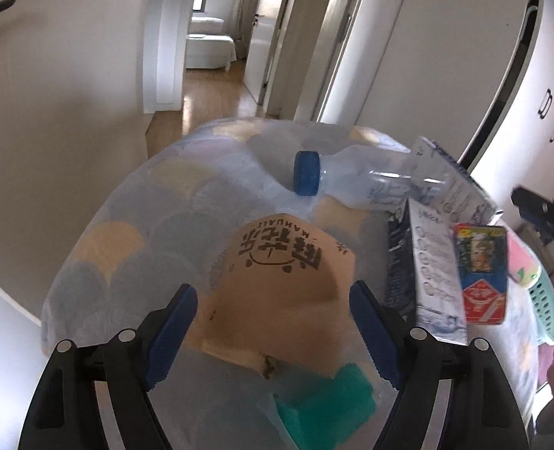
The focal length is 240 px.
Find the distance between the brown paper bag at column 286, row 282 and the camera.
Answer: 4.5 in
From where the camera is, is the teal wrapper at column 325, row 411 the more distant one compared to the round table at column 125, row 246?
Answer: no
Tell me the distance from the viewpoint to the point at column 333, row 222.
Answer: 8.0 in
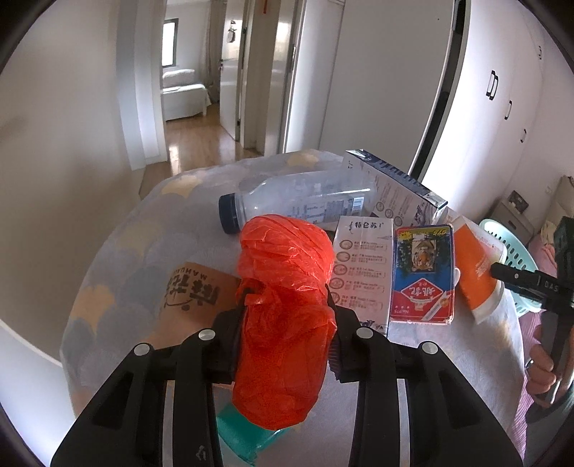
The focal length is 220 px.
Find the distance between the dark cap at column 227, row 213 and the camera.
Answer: 8.2 in
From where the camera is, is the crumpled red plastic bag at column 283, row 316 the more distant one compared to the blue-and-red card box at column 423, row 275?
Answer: no
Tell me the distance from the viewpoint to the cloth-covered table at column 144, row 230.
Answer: 8.5 in
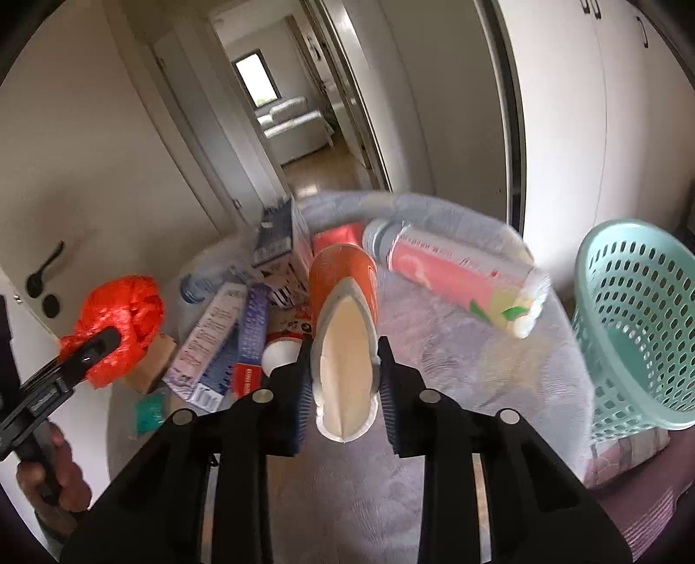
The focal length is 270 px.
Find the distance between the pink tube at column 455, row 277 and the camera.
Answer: 7.1 in
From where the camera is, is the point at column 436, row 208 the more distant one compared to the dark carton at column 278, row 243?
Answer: yes
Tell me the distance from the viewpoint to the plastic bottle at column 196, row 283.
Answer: 12.0 in
